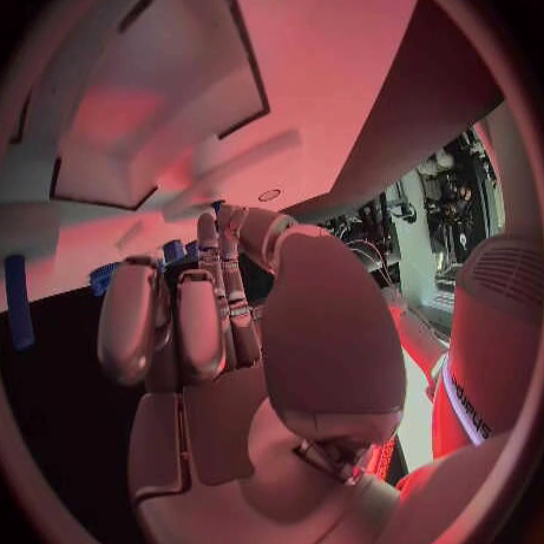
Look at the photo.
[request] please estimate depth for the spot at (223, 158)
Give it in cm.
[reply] 8.0
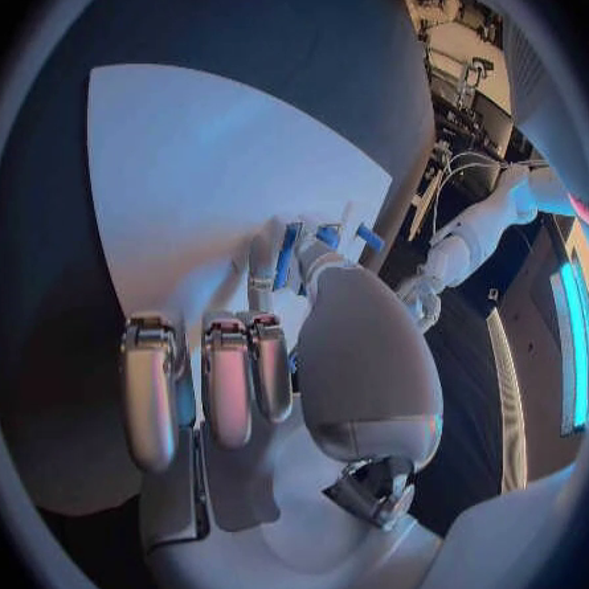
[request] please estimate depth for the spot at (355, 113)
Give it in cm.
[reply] 13.6
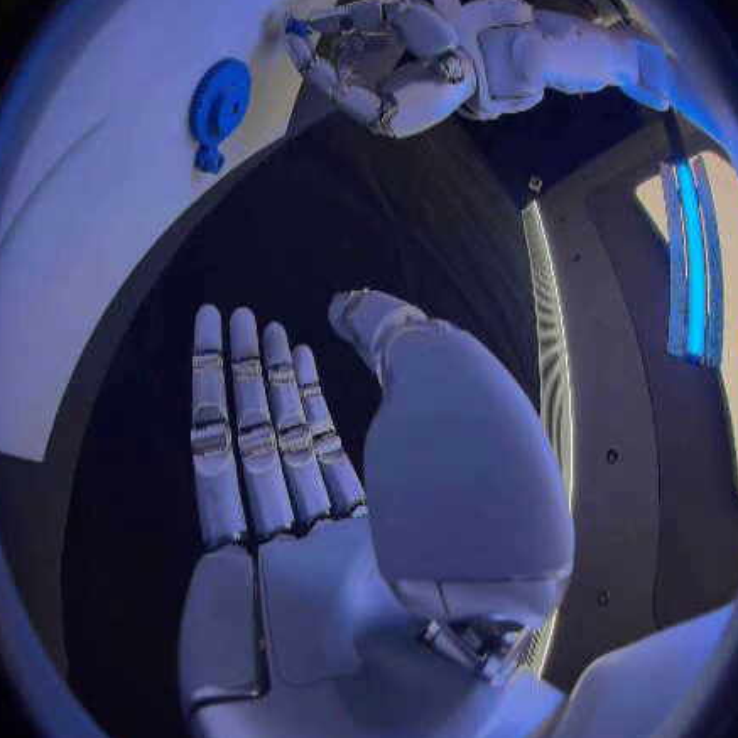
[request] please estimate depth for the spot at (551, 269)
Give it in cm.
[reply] 176.8
